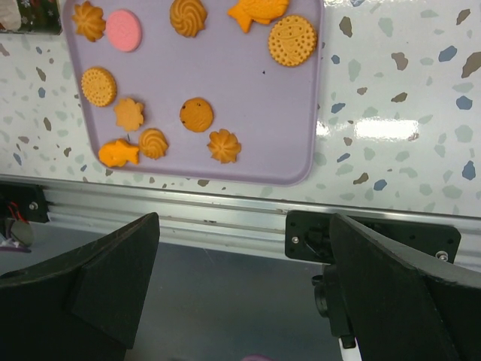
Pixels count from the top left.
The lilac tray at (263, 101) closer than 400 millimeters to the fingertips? yes
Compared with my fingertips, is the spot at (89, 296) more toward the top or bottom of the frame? bottom
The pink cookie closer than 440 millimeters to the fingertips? yes
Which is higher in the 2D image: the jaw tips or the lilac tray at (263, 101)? the lilac tray at (263, 101)
